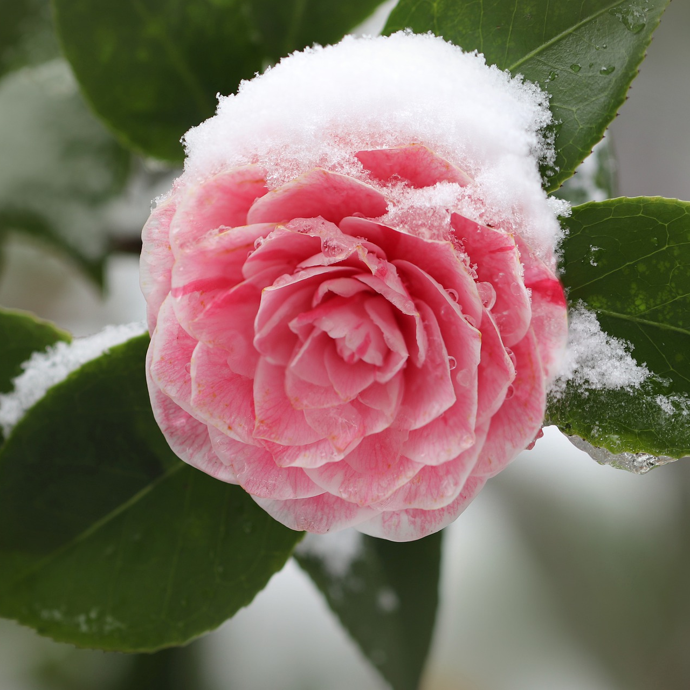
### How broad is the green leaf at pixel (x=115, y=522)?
0.050 m.

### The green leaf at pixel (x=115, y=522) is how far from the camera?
0.153 m.

